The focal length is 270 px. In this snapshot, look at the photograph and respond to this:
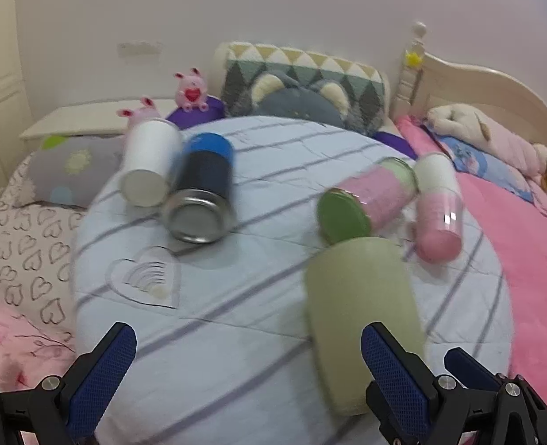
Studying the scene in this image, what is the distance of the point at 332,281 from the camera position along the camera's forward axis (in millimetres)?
169

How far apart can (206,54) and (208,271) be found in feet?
3.980

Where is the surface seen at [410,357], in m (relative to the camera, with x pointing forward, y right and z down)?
(0.078, 0.049, 0.045)

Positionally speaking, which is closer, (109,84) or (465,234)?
(465,234)

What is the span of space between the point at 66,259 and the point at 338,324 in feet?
2.795

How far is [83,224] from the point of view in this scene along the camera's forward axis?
243mm

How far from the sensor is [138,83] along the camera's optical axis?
1165 millimetres

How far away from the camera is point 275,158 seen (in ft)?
1.247

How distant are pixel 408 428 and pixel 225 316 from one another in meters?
0.155

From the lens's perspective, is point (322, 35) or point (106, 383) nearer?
point (106, 383)

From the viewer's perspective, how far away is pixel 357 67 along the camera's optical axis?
1.000 meters

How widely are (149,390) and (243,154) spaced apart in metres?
0.315

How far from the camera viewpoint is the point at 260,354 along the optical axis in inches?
6.88

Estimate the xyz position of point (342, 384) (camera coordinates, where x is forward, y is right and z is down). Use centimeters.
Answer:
(13.7, 4.3, 9.4)

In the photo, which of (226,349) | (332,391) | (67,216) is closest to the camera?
(332,391)

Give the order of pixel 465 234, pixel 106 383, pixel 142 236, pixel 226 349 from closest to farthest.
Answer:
pixel 106 383, pixel 226 349, pixel 142 236, pixel 465 234

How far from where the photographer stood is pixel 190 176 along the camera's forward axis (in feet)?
0.733

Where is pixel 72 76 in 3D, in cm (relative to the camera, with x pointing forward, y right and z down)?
(108.0, -110.9, -88.3)

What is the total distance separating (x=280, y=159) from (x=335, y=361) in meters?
0.290

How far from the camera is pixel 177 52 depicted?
1.063 metres

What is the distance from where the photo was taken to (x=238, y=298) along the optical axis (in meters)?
0.207

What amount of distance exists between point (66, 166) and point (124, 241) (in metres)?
0.908

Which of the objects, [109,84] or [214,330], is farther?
[109,84]
